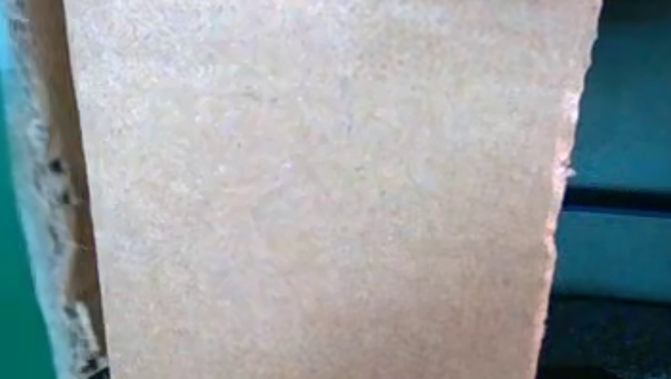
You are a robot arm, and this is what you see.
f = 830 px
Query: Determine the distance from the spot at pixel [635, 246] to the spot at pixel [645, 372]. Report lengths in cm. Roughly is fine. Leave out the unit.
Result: 6
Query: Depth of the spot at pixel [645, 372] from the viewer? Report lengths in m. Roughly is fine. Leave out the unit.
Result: 0.27
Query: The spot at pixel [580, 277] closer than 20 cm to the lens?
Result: no
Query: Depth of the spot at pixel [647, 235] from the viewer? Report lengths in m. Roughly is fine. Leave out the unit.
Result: 0.31
